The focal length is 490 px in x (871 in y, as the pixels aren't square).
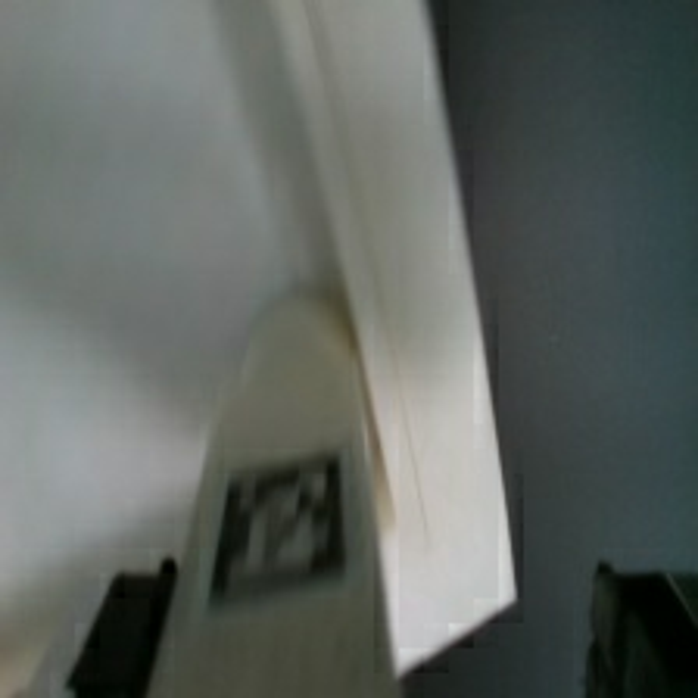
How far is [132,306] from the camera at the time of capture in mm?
128

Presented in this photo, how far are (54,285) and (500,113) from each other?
4.63 inches

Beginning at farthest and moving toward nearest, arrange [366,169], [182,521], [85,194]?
[182,521] → [85,194] → [366,169]

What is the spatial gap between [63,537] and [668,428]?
0.605 feet

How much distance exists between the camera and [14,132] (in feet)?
0.38

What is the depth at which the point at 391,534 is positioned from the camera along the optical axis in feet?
0.39

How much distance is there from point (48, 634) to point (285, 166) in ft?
0.35

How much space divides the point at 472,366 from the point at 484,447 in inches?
0.50

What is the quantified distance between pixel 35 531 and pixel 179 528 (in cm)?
3.9

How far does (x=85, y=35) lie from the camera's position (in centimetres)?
11.4

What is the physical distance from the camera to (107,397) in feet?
0.44

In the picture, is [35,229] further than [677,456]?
No

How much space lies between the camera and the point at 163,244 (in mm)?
126

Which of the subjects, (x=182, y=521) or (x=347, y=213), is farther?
(x=182, y=521)

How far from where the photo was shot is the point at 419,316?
0.11 m

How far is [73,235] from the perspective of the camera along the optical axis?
0.12 m

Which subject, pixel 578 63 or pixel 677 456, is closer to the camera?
pixel 578 63

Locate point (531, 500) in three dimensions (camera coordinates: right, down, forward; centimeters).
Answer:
(5.7, 2.8, 15.8)

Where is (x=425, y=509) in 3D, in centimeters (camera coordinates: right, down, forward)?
(1.7, 2.3, 12.0)

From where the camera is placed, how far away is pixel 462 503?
4.75 inches

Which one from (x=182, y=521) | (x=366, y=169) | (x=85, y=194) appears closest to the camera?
(x=366, y=169)

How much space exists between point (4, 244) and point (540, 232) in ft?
0.46

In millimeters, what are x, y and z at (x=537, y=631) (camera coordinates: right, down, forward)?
(63, 56, 170)
